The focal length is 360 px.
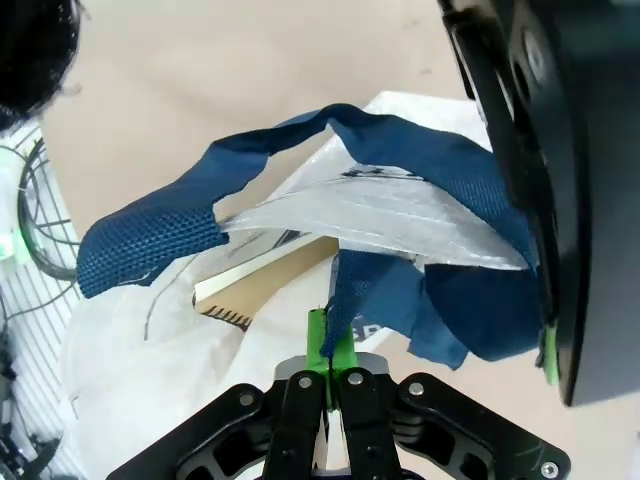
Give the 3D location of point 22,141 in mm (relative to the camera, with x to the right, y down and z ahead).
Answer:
(-436, -164, 403)

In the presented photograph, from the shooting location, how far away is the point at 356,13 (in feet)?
0.935

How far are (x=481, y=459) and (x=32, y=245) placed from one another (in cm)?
58.6

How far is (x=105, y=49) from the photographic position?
29.4 cm

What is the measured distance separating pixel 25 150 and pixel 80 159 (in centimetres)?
21.9

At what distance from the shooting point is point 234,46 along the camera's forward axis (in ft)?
0.959

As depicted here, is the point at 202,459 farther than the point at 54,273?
No

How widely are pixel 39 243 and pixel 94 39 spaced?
308 mm

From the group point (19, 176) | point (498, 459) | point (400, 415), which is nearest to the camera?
point (498, 459)

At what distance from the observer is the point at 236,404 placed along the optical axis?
0.312 ft

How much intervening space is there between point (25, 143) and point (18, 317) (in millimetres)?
292

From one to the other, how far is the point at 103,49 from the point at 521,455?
1.431ft

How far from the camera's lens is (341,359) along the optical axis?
11.7 centimetres

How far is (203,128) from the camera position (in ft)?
0.997

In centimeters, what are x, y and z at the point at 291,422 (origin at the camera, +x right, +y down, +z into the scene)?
(-0.6, 4.4, 8.7)

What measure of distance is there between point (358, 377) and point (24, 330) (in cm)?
64.2

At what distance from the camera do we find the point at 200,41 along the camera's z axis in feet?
0.959

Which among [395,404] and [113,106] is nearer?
[395,404]

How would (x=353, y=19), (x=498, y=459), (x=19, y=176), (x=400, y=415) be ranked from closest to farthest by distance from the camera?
1. (x=498, y=459)
2. (x=400, y=415)
3. (x=353, y=19)
4. (x=19, y=176)

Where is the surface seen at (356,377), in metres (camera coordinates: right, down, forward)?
(0.013, 0.037, 0.103)

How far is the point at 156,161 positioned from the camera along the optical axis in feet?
1.014

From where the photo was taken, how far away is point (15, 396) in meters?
0.507
